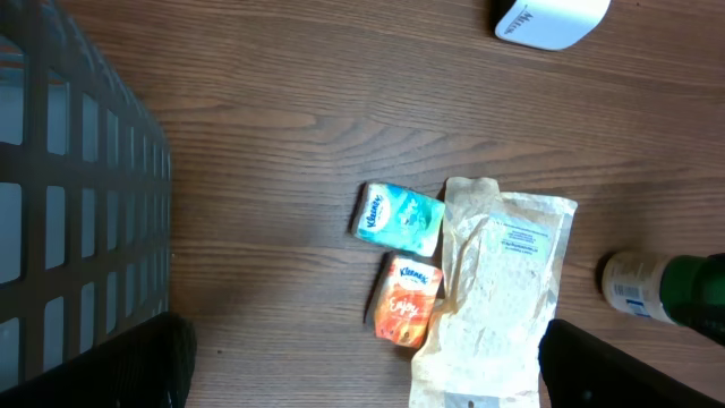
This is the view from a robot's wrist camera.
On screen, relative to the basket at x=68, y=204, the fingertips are lower.
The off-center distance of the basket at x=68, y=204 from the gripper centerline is 103 mm to the left.
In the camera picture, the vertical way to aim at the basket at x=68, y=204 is up.
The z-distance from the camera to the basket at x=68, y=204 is 128 mm.
